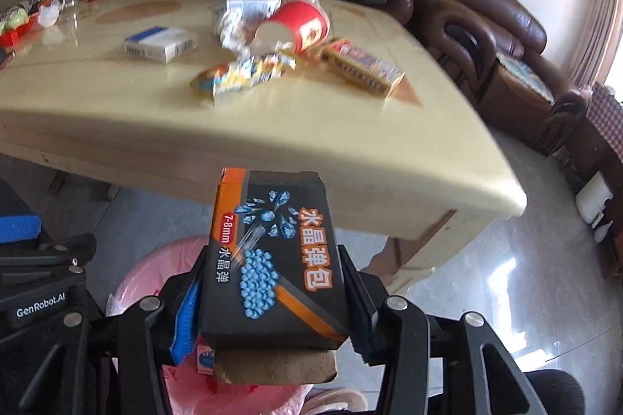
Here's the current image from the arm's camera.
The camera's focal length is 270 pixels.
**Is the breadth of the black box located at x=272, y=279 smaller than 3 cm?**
no

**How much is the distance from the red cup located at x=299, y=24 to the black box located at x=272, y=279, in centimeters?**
about 27.3 cm

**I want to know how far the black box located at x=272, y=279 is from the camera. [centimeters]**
about 9.0 cm

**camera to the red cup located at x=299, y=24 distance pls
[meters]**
about 0.264 m

